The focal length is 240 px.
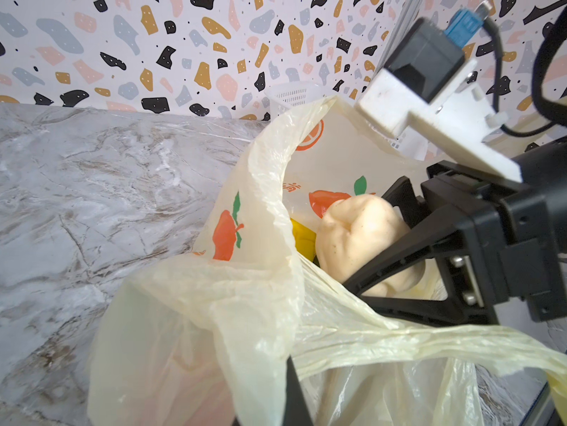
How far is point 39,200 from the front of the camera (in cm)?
29.6

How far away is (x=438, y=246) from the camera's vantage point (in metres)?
0.13

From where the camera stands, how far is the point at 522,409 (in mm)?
289

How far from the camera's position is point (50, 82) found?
450 millimetres

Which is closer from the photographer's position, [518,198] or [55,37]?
[518,198]

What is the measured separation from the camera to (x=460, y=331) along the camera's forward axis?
4.63 inches

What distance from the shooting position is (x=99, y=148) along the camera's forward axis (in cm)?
39.8

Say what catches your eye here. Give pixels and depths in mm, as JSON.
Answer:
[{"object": "cream-white fruit", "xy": [356, 232], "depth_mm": 157}]

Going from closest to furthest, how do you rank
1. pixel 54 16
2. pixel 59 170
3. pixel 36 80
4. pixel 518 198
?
1. pixel 518 198
2. pixel 59 170
3. pixel 54 16
4. pixel 36 80

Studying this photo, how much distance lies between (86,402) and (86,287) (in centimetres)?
10.4

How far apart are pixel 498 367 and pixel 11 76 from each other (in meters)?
0.72

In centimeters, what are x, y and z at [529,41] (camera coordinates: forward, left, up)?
(55.0, -52.7, 34.4)

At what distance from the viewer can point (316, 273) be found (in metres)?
0.12

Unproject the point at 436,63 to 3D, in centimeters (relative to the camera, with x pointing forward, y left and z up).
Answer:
(12.8, -7.7, 7.1)

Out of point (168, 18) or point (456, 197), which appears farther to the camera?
point (168, 18)

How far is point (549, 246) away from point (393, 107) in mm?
94

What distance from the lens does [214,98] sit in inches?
24.34

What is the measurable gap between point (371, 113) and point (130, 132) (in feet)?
1.55
